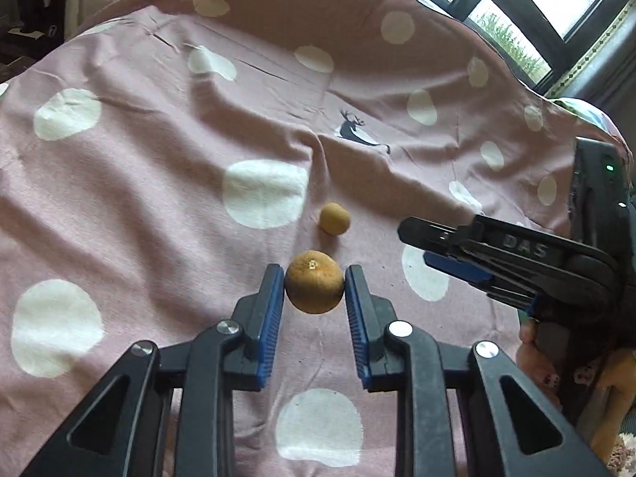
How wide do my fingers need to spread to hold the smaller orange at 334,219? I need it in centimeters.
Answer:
3cm.
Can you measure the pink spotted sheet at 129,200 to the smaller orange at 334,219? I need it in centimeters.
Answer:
16cm.
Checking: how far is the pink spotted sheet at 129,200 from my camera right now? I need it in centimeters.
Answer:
17cm.
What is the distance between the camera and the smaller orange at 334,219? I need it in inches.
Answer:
9in.
